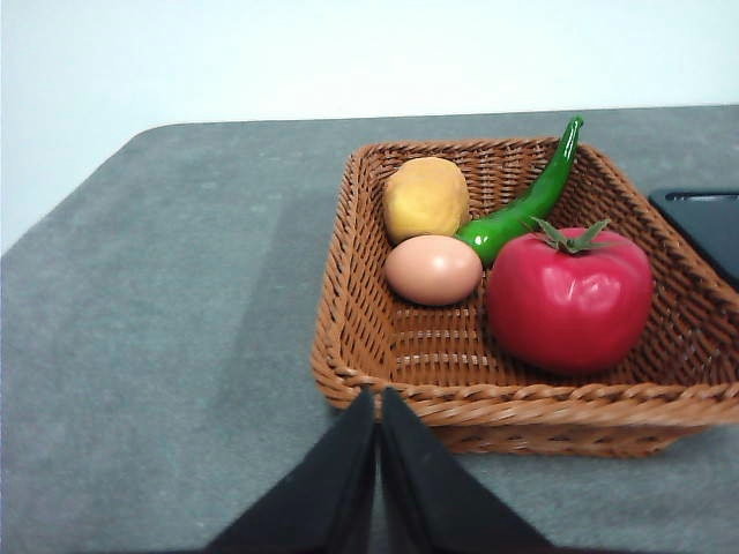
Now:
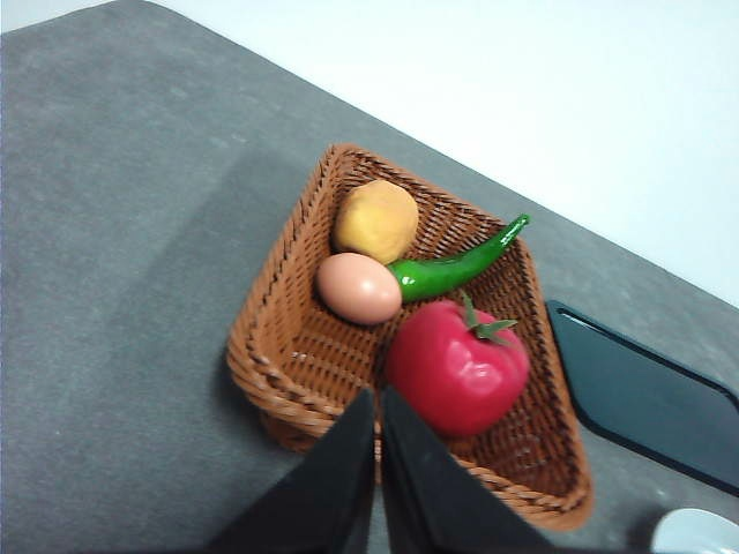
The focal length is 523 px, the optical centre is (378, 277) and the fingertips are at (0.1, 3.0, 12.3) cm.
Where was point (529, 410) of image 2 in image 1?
[675, 306]
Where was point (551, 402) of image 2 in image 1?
[695, 285]
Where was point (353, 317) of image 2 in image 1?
[441, 300]
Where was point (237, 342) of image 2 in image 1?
[319, 367]
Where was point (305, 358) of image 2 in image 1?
[409, 359]
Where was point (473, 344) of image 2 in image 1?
[569, 262]
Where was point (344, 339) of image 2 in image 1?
[442, 325]
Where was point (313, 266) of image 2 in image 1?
[379, 270]
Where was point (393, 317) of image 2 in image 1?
[480, 282]
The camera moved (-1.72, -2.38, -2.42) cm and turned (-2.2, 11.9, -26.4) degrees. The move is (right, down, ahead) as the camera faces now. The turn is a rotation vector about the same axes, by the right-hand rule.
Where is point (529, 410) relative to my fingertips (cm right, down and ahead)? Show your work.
Match in image 1: (675, 306)
Lens distortion: small
Corrected for the turn = (675, 306) rotated by (2.2, -11.9, 26.4) degrees = (513, 379)
Shift in y = 379 - 410 = -31 px
Pixels from centre = 379 - 277 = 102 px
Depth = (focal length · move down - pixels from centre · move ahead) / shift = (523 · (-2.38) - 102 · (-2.42)) / (-31) = (-1244.74 - (-246.84)) / (-31) = -997.9 / (-31) = 32.2 cm
Right of the camera = (x - centre x) · depth / focal length = (529 - 378) · 32.2 / 523 = 9.3 cm
Down from the camera = (y - centre y) · depth / focal length = (410 - 277) · 32.2 / 523 = 8.2 cm
Offset = (right, down, depth) - fingertips = (9.3, 8.2, 32.2) - (0.1, 3.0, 12.3) = (9.2, 5.2, 19.9) cm
Would the fingertips close on that exact spot? no
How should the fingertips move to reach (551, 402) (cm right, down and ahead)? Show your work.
Match in image 1: (695, 285)
Lens distortion: small
Corrected for the turn = (695, 285) rotated by (2.2, -11.9, 26.4) degrees = (536, 369)
Shift in y = 369 - 402 = -33 px
Pixels from centre = 369 - 277 = 92 px
Depth = (focal length · move down - pixels from centre · move ahead) / shift = (523 · (-2.38) - 92 · (-2.42)) / (-33) = (-1244.74 - (-222.64)) / (-33) = -1022.1 / (-33) = 31.0 cm
Right of the camera = (x - centre x) · depth / focal length = (551 - 378) · 31.0 / 523 = 10.3 cm
Down from the camera = (y - centre y) · depth / focal length = (402 - 277) · 31.0 / 523 = 7.4 cm
Offset = (right, down, depth) - fingertips = (10.3, 7.4, 31.0) - (0.1, 3.0, 12.3) = (10.2, 4.4, 18.7) cm
Would the fingertips close on that exact spot? no
